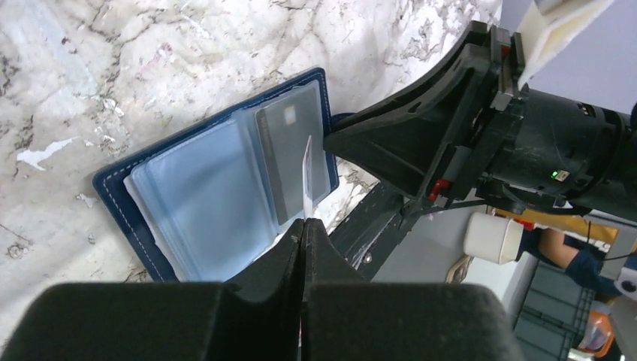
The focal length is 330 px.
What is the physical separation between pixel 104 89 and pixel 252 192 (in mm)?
94

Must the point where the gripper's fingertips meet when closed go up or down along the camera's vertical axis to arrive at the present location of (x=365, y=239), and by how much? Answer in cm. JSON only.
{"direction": "down", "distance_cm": 4.3}

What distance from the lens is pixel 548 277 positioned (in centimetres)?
228.9

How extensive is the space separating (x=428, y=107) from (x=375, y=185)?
6.77 inches

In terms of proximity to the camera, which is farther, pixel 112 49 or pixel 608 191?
pixel 608 191

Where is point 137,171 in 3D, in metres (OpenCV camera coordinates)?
(-0.083, -0.006, 0.146)

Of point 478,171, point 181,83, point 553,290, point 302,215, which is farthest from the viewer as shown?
point 553,290

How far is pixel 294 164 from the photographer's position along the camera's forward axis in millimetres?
225

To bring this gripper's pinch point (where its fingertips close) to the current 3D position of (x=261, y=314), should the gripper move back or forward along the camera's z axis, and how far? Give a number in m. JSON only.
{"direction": "back", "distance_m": 0.103}

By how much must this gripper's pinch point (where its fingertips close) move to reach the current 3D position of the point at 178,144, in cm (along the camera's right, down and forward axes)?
(-6.3, -3.8, 1.0)

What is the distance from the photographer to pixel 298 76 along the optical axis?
0.712 feet

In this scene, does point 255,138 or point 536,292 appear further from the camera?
point 536,292

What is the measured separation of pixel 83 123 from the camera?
13.4 centimetres

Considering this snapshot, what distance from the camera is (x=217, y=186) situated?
0.18 meters

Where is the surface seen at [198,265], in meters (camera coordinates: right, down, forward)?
(-0.070, 0.046, 0.184)

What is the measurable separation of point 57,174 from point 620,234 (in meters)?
0.93

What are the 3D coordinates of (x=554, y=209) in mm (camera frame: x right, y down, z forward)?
(244, 26, 337)

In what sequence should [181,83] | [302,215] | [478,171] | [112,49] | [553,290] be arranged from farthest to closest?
[553,290] > [302,215] > [478,171] > [181,83] > [112,49]

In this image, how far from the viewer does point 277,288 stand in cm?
7.1

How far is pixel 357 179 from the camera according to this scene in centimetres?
31.8

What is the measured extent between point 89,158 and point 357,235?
10.34 inches

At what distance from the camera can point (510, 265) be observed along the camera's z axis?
2374 millimetres

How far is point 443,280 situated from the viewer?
714 mm

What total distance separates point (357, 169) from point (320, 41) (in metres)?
0.13

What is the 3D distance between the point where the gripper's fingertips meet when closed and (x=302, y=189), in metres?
0.09

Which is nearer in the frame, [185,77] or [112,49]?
[112,49]

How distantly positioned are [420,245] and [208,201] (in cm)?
41.7
